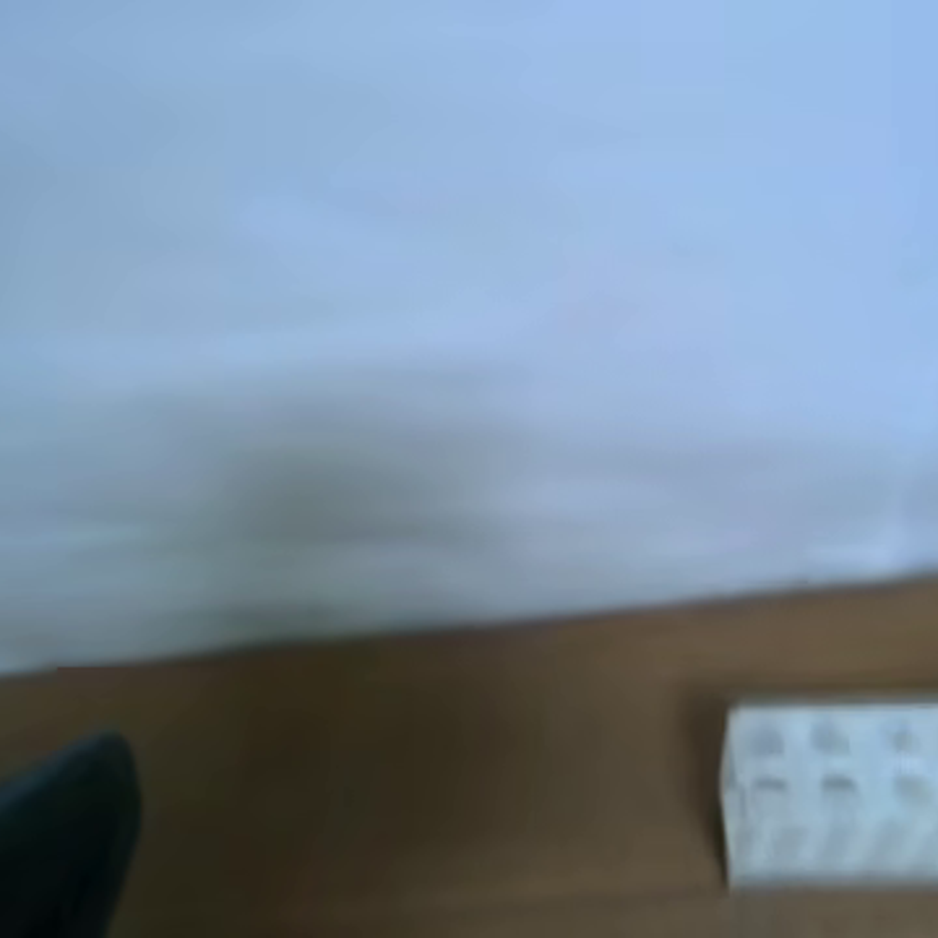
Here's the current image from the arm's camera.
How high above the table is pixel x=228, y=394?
Roughly 21.1cm.
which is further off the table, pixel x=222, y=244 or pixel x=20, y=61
Pixel x=20, y=61.
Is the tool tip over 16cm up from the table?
Yes.
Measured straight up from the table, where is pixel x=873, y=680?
Roughly 0.0cm.
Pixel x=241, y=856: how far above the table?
Roughly 0.0cm.
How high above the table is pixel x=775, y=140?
Roughly 30.3cm.
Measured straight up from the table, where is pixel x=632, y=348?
Roughly 20.8cm.
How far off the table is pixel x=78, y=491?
Roughly 15.8cm.
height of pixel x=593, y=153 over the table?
Roughly 30.6cm.
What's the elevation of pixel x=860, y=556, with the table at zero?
Roughly 1.7cm.
